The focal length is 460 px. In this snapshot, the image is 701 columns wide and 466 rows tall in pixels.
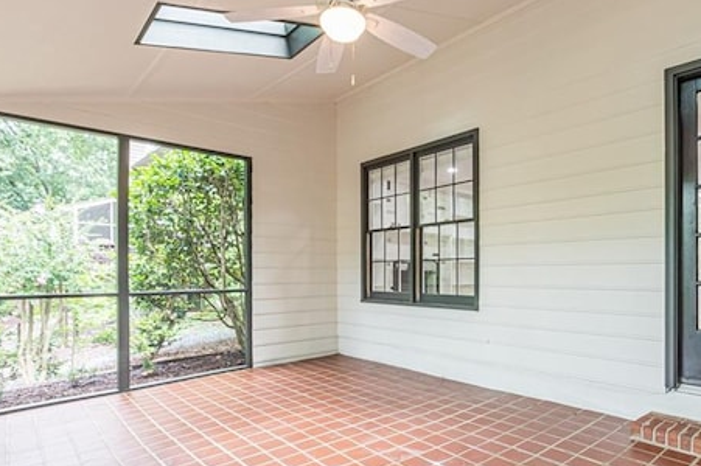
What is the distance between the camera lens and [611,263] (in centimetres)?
326

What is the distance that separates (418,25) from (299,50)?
3.58 ft

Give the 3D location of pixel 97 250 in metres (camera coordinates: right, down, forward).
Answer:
(-2.45, 0.19, 4.86)

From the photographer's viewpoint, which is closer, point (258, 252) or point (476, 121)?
point (476, 121)

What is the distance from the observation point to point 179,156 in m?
5.58

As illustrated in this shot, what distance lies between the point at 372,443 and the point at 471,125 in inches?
119

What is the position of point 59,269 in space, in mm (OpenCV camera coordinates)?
(-2714, 360, 4721)

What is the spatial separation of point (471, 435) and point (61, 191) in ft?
14.3

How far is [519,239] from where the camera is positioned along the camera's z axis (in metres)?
3.94

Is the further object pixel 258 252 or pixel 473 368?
pixel 258 252

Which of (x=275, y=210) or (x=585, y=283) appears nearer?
(x=585, y=283)

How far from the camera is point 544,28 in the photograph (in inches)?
150

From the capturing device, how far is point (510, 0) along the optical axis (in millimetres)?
3879

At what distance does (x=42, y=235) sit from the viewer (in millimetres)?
4696

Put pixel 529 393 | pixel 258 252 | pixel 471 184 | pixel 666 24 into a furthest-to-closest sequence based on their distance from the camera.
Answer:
pixel 258 252 > pixel 471 184 > pixel 529 393 > pixel 666 24

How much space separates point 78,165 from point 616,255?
4945mm

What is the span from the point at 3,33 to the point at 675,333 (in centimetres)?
474

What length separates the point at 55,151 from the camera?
483 cm

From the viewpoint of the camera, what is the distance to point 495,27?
4.23m

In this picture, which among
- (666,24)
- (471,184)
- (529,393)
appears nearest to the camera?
(666,24)

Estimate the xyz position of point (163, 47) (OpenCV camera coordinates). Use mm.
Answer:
(-1387, -1399, 3778)

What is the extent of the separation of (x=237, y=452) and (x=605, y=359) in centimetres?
269

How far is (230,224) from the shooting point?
18.9 ft
